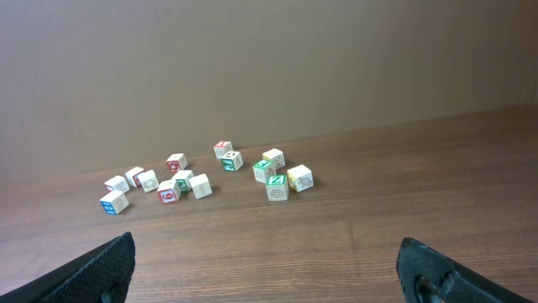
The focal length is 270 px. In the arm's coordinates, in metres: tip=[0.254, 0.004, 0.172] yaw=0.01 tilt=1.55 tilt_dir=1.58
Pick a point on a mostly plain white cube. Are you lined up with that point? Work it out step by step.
Mostly plain white cube: pixel (200, 184)
Where the gripper would land if lowered straight down: below the image
Error right in the image ≈ -0.149 m
Error up in the image ≈ 0.333 m
Image right, in the arm's axes = (cos(yaw), sin(yaw)) = (cos(0.01), sin(0.01)) = (1.000, 0.010)
Image up, in the arm's axes = (-sin(yaw), cos(yaw)) = (-0.010, 1.000)
Move = error right · image right + error up · image up = -0.149 · (1.000, 0.010) + 0.333 · (-0.010, 1.000) = (-0.152, 0.332) m
New position = tip + move = (0.254, 0.004) + (-0.152, 0.332) = (0.102, 0.336) m
Distance to move = √((-0.152)² + 0.332²) = 0.365 m
Lined up (within 0.02 m)? 0.365 ≥ 0.02, so no
